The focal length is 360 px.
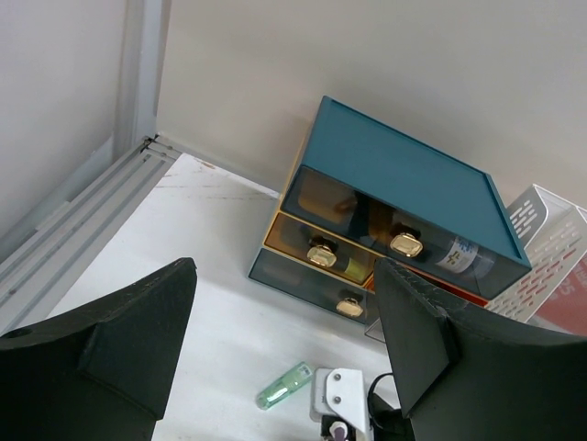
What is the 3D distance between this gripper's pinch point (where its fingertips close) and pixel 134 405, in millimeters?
74

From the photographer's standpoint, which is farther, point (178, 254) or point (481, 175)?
point (481, 175)

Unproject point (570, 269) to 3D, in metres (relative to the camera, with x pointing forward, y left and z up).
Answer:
(0.533, -0.411, -0.066)

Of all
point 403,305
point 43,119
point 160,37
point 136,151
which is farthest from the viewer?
point 136,151

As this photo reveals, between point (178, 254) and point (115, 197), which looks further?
point (115, 197)

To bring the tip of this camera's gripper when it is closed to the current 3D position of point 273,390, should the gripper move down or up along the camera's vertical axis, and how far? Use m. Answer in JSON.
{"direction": "down", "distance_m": 0.192}

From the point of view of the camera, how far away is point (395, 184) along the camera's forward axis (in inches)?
18.66

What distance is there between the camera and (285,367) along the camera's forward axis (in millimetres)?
492

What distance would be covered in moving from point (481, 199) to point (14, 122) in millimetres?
666

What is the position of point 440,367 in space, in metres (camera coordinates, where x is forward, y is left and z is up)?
(0.080, -0.032, -0.032)

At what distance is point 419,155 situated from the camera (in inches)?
22.40

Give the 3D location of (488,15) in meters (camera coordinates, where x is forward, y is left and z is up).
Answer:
(0.526, -0.285, 0.311)

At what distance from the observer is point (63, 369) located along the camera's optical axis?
67 mm

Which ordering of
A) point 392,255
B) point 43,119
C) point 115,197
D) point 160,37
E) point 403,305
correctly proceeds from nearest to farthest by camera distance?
1. point 403,305
2. point 392,255
3. point 43,119
4. point 115,197
5. point 160,37

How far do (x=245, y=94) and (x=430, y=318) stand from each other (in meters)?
0.655

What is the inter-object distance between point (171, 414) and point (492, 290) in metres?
0.439

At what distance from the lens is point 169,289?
119 millimetres

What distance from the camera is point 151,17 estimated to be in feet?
2.187

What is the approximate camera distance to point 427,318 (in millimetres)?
87

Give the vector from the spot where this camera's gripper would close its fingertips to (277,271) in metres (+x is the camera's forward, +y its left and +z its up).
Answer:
(0.393, 0.023, -0.053)

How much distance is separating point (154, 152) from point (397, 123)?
0.478 metres

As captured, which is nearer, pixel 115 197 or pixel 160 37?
pixel 115 197

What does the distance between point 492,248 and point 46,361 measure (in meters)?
0.491

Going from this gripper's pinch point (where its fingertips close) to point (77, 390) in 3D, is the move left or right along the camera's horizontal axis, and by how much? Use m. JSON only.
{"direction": "left", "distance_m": 0.038}

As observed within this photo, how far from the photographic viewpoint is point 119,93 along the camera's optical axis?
28.49 inches

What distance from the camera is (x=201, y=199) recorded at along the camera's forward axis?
0.657 m

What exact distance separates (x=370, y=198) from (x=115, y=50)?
0.549m
